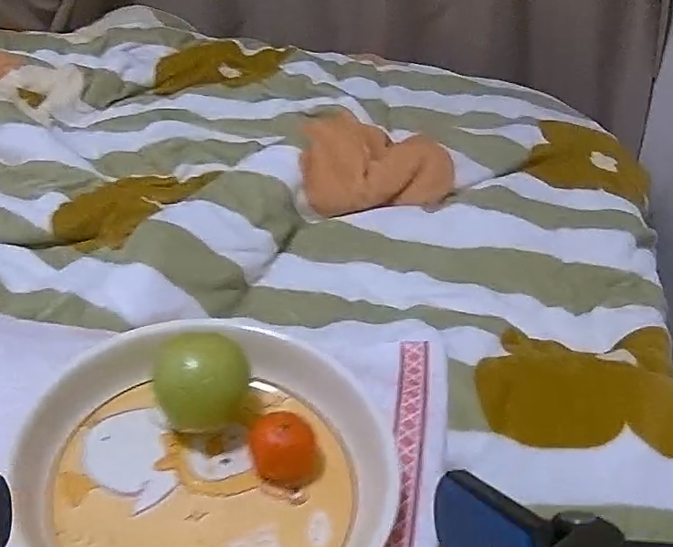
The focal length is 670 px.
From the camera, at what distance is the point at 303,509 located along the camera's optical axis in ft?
1.12

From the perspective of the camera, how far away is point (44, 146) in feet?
3.00

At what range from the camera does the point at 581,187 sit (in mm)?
968

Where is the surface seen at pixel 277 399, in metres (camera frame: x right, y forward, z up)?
(-0.034, 0.394, -0.073)

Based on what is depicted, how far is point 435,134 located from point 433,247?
249 mm

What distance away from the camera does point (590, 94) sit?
1398 millimetres

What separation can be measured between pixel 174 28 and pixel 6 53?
34.0cm

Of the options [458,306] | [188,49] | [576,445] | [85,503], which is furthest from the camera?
[188,49]

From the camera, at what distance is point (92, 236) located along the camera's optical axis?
2.660 feet

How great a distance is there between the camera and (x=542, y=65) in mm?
1401

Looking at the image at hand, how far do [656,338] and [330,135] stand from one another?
1.672ft

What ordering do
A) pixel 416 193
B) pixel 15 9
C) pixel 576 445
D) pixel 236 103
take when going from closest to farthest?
1. pixel 576 445
2. pixel 416 193
3. pixel 236 103
4. pixel 15 9

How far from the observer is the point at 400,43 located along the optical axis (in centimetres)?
139.4

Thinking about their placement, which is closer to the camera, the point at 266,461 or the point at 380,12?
the point at 266,461

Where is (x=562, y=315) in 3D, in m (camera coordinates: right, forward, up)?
(0.262, 0.755, -0.044)

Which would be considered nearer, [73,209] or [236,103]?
[73,209]

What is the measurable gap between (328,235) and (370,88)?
41.9 cm

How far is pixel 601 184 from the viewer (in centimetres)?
97.7

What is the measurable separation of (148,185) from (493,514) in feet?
2.72

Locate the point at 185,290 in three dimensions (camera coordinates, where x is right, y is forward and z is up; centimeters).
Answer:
(-15.8, 70.8, -1.8)

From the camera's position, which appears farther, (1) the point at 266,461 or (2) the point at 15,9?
(2) the point at 15,9

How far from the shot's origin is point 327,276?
0.80 meters

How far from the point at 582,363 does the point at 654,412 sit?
0.09m
